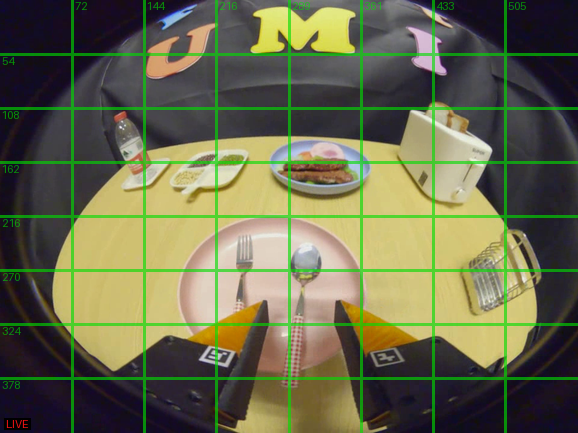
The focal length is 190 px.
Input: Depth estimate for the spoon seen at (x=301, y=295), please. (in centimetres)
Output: 18.8
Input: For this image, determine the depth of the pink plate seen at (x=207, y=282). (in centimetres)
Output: 19.9
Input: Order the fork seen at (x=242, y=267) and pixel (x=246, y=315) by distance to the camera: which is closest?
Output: pixel (x=246, y=315)
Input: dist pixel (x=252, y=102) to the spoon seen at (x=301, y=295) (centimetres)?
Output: 63.8
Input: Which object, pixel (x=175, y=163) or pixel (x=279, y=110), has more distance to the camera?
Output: pixel (x=279, y=110)
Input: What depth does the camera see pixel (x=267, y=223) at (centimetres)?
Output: 25.5
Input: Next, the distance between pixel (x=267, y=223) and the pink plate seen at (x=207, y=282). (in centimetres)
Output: 11.7
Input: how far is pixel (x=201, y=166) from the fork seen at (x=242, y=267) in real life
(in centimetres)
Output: 30.1
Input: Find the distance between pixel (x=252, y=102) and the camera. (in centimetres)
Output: 52.3
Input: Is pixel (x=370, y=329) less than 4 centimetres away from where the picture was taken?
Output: nope
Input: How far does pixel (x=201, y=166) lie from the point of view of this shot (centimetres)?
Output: 39.5
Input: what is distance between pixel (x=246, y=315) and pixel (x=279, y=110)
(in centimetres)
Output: 64.3
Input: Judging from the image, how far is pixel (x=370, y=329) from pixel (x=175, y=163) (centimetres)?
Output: 58.3
